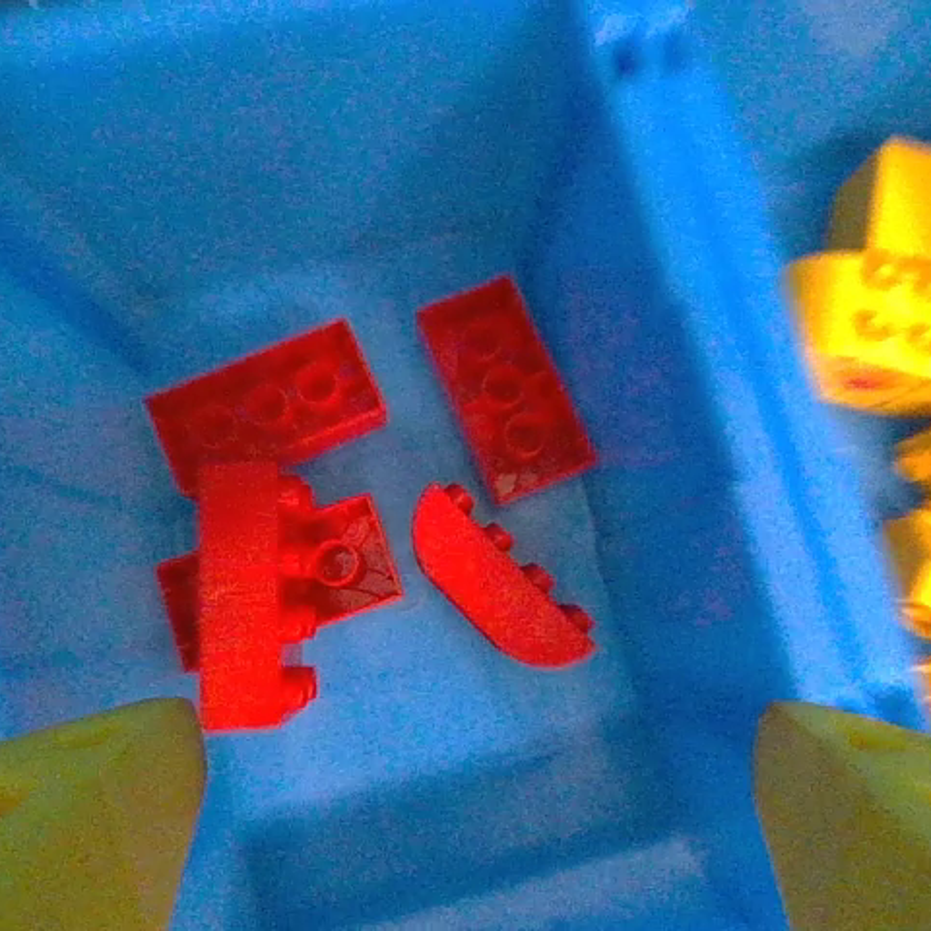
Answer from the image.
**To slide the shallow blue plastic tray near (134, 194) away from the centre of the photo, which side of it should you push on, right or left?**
right

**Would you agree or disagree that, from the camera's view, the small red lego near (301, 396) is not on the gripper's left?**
disagree

